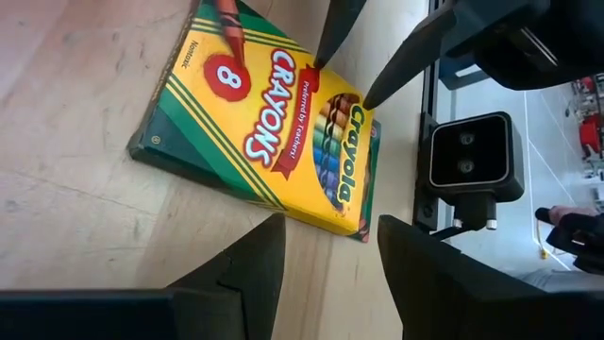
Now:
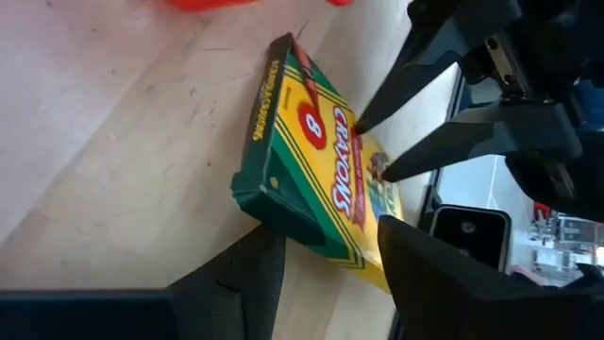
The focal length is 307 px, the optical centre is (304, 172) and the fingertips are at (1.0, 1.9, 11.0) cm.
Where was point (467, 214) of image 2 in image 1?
[464, 126]
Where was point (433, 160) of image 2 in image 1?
[404, 71]
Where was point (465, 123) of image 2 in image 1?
[429, 23]
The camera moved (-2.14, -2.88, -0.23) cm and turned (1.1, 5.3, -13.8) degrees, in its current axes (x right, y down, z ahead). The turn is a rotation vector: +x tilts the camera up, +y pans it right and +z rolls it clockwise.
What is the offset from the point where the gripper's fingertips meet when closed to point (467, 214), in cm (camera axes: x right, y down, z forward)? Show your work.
In image 1: (464, 126)
Lens distortion: small
With the camera's turn undone = (464, 126) rotated by (-1.1, -5.3, 13.8) degrees = (435, 168)
Parallax in y = 168 - 214 = -46 px
Pixels from centre = 168 - 172 = -4 px
Depth = (focal length * move down - pixels from centre * move ahead) / parallax = (307 * (-2.88) - (-4) * (-0.23)) / (-46) = (-884.16 - 0.92) / (-46) = -885.08 / (-46) = 19.2 cm
Right of the camera = (x - centre x) * depth / focal length = (467 - 304) * 19.2 / 307 = 10.2 cm
Down from the camera = (y - centre y) * depth / focal length = (214 - 172) * 19.2 / 307 = 2.6 cm
From the fingertips = (right, down, depth) - fingertips = (10.2, 2.6, 19.2) - (1.0, 1.9, 11.0) = (9.2, 0.7, 8.2) cm
Between the fingers? no
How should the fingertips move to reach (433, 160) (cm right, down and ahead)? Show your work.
In image 1: (404, 71)
Lens distortion: small
With the camera's turn undone = (404, 71) rotated by (-1.1, -5.3, 13.8) degrees = (393, 103)
Parallax in y = 103 - 160 = -57 px
Pixels from centre = 103 - 172 = -69 px
Depth = (focal length * move down - pixels from centre * move ahead) / parallax = (307 * (-2.88) - (-69) * (-0.23)) / (-57) = (-884.16 - 15.87) / (-57) = -900.03 / (-57) = 15.8 cm
Right of the camera = (x - centre x) * depth / focal length = (433 - 304) * 15.8 / 307 = 6.6 cm
Down from the camera = (y - centre y) * depth / focal length = (160 - 172) * 15.8 / 307 = -0.6 cm
From the fingertips = (right, down, depth) - fingertips = (6.6, -0.6, 15.8) - (1.0, 1.9, 11.0) = (5.6, -2.5, 4.8) cm
Between the fingers? no
